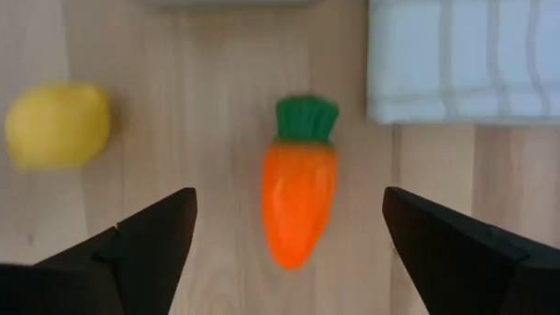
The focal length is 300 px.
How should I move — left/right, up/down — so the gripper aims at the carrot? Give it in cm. 0.7 centimetres right; 0.2 centimetres up
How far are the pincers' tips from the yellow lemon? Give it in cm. around 11.7 centimetres
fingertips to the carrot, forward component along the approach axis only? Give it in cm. around 3.5 centimetres
